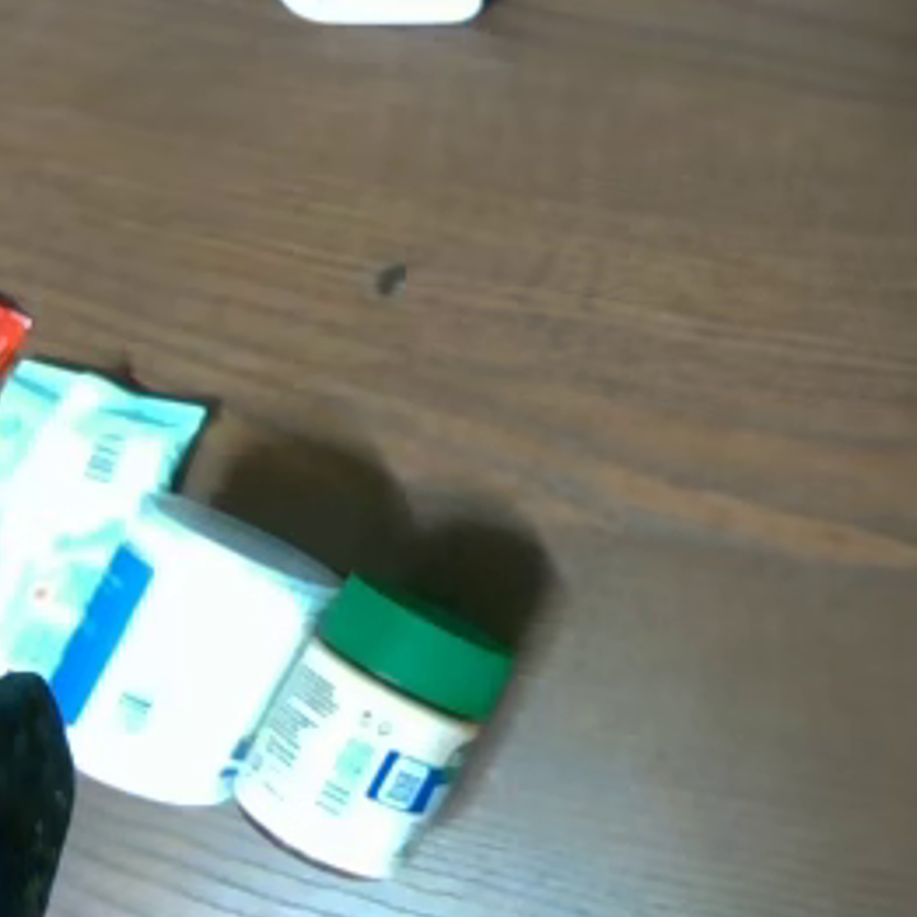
### Which is further into the scene, the green lid at (407, 642) or the packet at (89, 442)?
(1) the packet
(2) the green lid
(1)

### Is the width of the green lid at (407, 642) above 6 centimetres?
(1) No
(2) Yes
(1)

### How long is the green lid at (407, 642) from one end to the other?
(1) 13 centimetres
(2) 6 centimetres
(3) 3 centimetres
(2)

